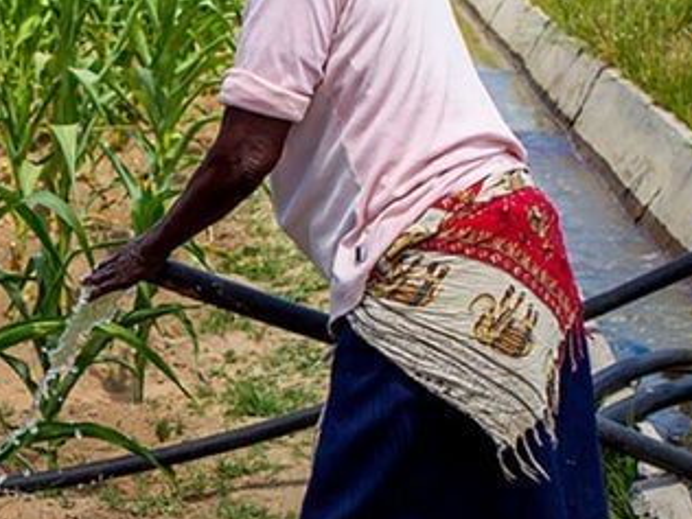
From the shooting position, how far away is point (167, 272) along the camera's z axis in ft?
9.22

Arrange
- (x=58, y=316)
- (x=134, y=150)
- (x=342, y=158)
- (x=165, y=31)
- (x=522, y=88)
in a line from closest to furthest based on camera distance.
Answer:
(x=342, y=158) < (x=58, y=316) < (x=165, y=31) < (x=134, y=150) < (x=522, y=88)

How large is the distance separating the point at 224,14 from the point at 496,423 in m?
4.13

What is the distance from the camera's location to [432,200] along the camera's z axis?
8.52 ft

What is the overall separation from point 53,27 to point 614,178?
3087 millimetres

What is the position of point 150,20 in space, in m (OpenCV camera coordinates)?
(-0.66, -0.81, 6.31)

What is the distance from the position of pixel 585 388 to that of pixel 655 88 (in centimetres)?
575

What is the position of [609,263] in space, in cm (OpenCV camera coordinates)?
(95, 2, 707)

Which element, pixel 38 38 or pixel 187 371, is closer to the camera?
pixel 187 371

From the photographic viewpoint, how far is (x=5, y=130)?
5084 mm

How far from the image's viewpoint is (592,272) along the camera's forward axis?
6901mm

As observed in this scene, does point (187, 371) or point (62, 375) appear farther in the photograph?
point (187, 371)

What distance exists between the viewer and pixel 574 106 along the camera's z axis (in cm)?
953

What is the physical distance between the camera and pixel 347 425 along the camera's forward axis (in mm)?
2638

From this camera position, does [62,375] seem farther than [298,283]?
No

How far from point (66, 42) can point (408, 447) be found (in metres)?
3.27

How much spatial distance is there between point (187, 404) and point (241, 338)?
0.65m

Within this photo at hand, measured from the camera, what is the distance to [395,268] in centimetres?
260

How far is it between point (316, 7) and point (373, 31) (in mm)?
86

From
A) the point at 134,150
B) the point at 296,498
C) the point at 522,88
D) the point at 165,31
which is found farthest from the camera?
the point at 522,88

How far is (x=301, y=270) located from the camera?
620cm

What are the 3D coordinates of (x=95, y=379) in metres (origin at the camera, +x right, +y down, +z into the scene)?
(-0.66, 0.32, 4.92)

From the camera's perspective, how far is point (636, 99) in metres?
8.41
